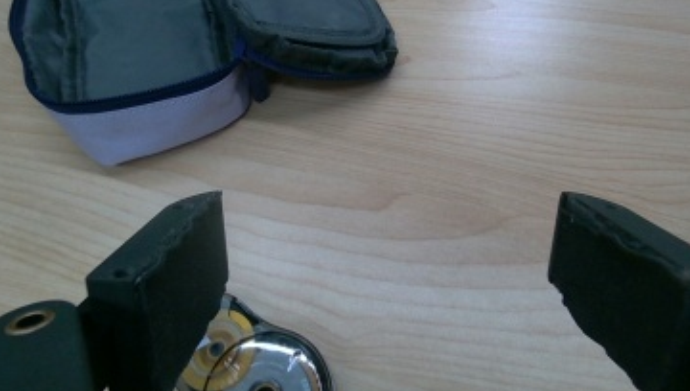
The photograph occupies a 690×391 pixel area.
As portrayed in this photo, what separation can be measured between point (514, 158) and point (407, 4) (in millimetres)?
140

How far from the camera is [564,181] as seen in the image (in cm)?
20.4

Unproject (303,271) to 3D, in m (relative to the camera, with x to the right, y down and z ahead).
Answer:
(-0.019, 0.035, 0.192)

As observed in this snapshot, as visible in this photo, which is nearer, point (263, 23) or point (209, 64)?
point (263, 23)

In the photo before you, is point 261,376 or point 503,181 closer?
point 261,376

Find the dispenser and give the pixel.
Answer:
[257,382]

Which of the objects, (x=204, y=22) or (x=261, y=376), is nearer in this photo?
(x=261, y=376)

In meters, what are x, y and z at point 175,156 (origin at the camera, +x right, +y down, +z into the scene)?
(-0.094, -0.022, 0.232)

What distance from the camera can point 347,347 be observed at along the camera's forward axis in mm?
173

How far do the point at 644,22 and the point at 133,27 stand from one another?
33.2cm

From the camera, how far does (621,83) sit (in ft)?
0.76

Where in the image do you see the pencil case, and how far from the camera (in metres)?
(142,45), 0.268 metres

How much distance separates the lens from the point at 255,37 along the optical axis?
8.03 inches

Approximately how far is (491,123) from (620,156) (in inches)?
2.58

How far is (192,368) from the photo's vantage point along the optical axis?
0.16 meters

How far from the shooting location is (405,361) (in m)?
0.17

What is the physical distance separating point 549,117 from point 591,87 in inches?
1.43

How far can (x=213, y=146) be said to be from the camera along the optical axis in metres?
0.23

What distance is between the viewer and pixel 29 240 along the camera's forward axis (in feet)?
0.70
